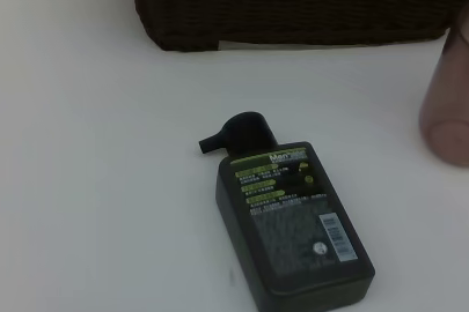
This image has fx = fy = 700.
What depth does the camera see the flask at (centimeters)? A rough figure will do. Around 40 cm.
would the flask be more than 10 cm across No
